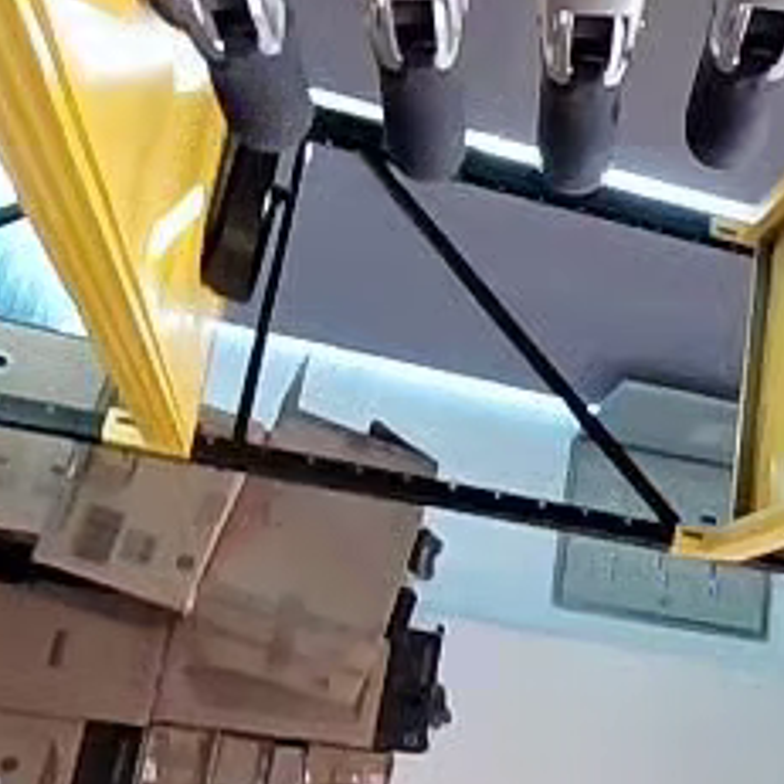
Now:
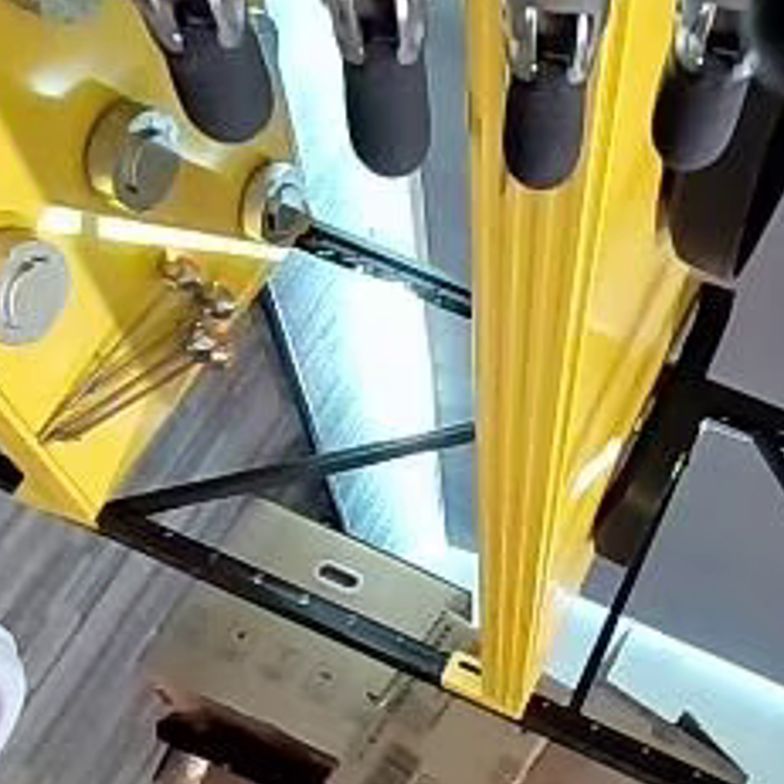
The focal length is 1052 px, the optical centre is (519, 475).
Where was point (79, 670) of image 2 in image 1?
out of view
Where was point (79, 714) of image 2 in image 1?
out of view
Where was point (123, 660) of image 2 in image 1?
out of view
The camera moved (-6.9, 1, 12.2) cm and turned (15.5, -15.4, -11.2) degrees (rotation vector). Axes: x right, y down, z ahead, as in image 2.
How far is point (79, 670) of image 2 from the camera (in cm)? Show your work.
Same point in image 1: out of view, so can't triangulate
Estimated depth ≈ 154.9 cm
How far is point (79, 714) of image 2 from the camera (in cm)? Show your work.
Same point in image 1: out of view, so can't triangulate
Estimated depth ≈ 160.8 cm
